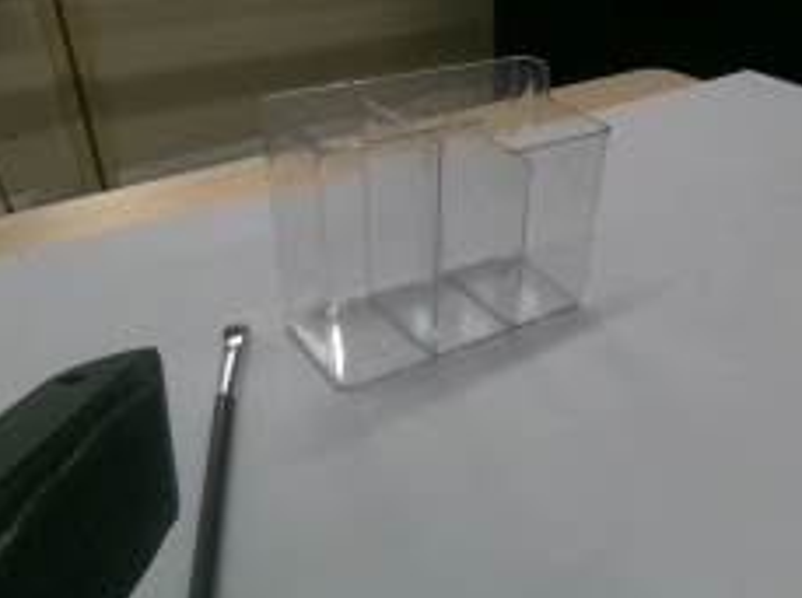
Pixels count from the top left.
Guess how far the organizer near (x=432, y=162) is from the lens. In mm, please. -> 262 mm
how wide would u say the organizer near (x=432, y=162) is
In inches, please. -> 5.2 in
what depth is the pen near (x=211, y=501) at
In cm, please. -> 24.6 cm
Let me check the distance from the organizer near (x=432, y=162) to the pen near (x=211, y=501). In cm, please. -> 13.5 cm
